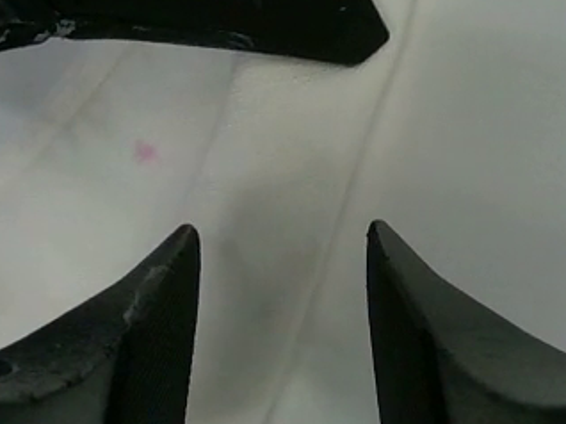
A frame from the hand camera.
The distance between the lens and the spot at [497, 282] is 16.9 cm.
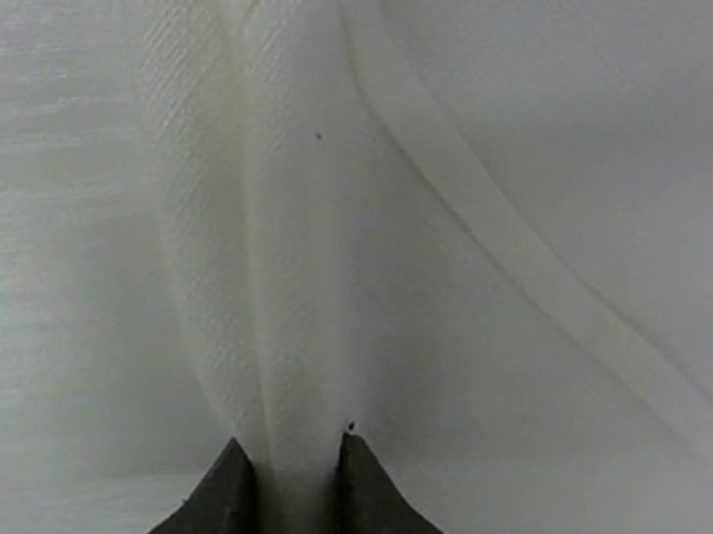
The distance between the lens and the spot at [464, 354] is 15.1 cm.
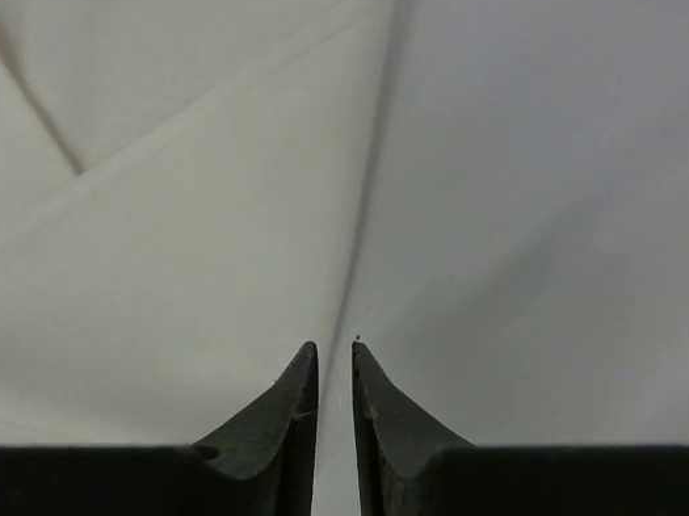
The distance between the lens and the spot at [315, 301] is 21.0 cm.
